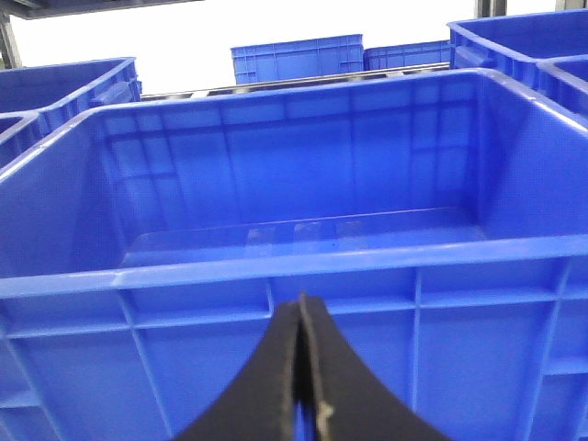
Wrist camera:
How far is the box at (277,265) in front of your fingers, counting only the direction they point?
Answer:
about 8 centimetres
